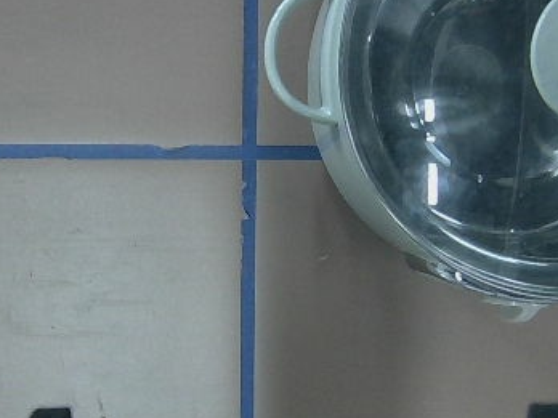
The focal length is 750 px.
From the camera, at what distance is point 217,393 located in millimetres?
528

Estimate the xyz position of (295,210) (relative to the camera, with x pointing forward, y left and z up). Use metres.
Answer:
(0.517, -0.011, -0.001)

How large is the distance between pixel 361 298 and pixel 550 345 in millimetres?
140

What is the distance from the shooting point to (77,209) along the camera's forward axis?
50.8 cm

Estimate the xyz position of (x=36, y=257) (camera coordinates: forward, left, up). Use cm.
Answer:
(51.0, 16.8, -3.3)

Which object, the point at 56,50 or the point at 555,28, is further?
the point at 56,50

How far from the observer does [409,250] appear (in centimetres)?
41.9

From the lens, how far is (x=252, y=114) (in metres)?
0.51

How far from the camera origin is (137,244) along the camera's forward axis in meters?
0.51

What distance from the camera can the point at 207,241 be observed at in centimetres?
51.6

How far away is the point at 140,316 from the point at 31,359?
3.29 inches

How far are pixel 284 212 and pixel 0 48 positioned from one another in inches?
8.60

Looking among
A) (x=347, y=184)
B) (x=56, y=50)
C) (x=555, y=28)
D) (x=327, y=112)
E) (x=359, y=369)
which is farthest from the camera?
(x=359, y=369)

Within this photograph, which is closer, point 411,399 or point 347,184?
point 347,184

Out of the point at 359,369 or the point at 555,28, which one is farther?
the point at 359,369

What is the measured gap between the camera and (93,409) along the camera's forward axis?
524 mm

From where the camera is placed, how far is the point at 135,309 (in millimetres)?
518

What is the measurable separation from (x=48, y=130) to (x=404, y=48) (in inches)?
9.37

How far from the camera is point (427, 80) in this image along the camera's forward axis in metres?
0.47

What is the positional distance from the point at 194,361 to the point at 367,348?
123mm

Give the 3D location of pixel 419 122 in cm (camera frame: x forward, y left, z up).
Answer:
(47.1, -8.6, 5.3)

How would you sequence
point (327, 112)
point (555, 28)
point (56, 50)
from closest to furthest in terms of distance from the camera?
point (555, 28)
point (327, 112)
point (56, 50)
